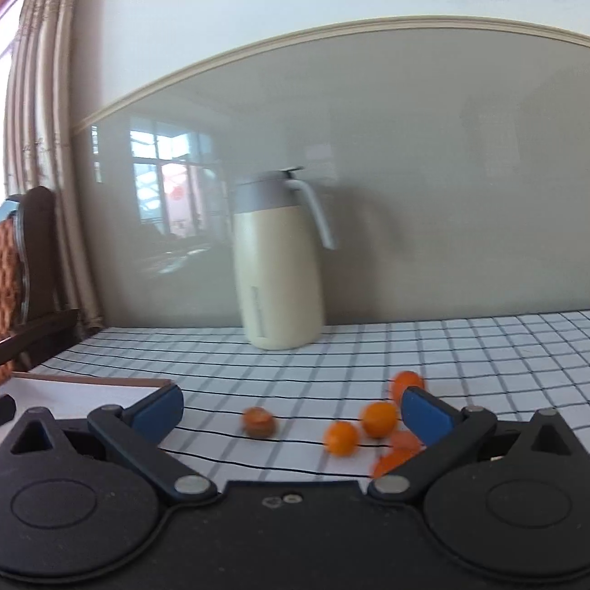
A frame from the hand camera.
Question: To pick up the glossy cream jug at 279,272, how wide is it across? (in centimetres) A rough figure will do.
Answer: It measures about 13cm.

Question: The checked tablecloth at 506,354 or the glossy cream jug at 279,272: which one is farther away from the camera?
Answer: Probably the glossy cream jug.

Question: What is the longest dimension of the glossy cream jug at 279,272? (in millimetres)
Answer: I make the glossy cream jug at 279,272 about 271mm.

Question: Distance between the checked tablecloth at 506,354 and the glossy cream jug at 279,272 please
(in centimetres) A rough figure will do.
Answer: That's roughly 35cm.

